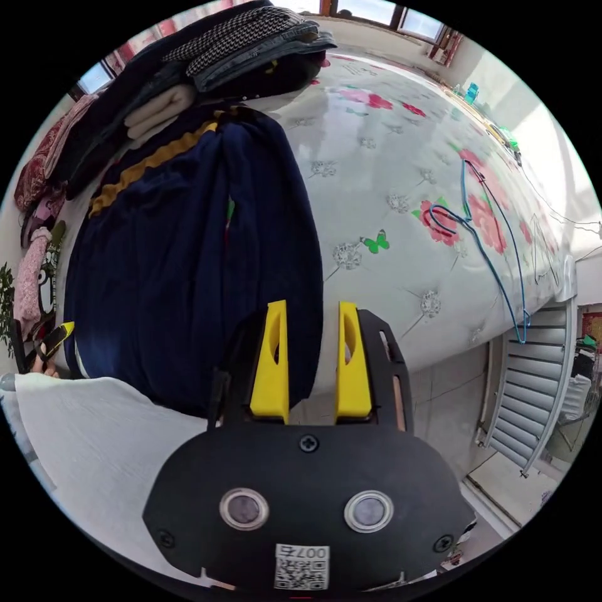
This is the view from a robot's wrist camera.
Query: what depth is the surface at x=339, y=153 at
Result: 199 mm or so.
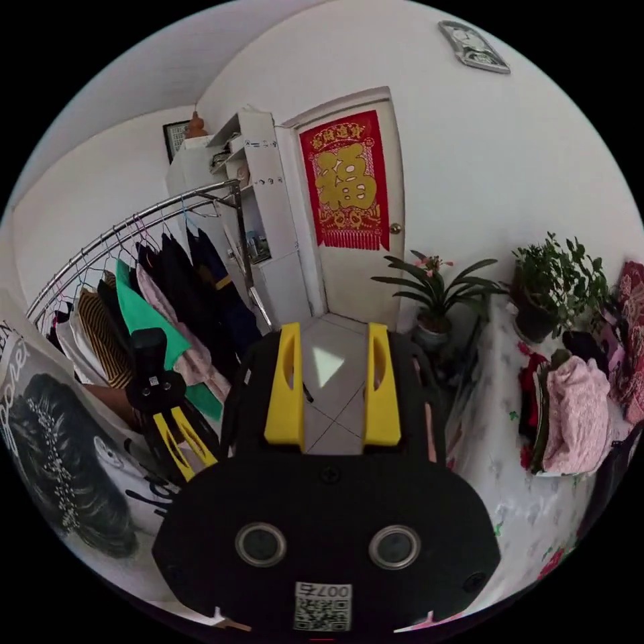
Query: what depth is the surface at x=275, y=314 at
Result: 1666 mm or so.
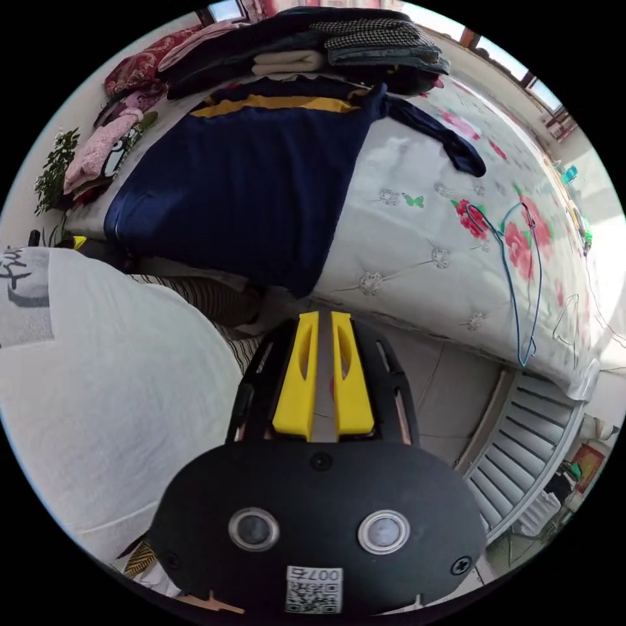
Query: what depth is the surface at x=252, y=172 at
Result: 219 mm or so.
